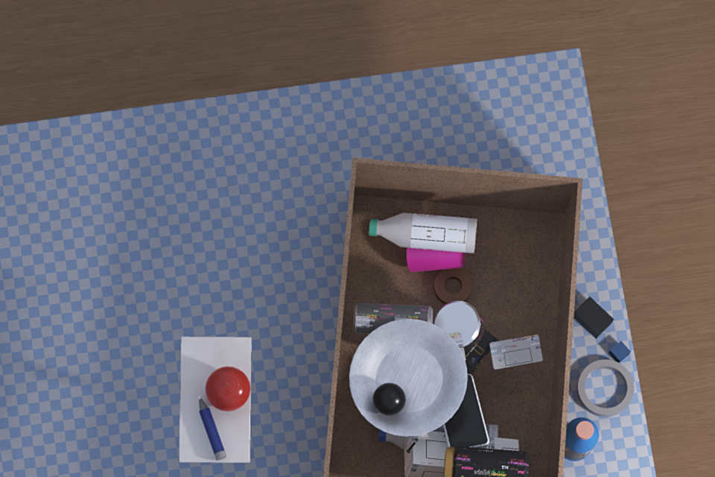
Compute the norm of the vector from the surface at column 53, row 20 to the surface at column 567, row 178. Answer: Roughly 1.45 m
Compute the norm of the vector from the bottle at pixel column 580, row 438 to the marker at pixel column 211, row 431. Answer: Roughly 0.63 m
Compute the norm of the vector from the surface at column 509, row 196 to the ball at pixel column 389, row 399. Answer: Roughly 0.46 m
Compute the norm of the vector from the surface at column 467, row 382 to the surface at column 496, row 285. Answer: Roughly 0.24 m
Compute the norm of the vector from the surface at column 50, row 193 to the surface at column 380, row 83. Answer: Roughly 0.64 m
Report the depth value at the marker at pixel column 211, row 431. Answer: Roughly 4.00 m
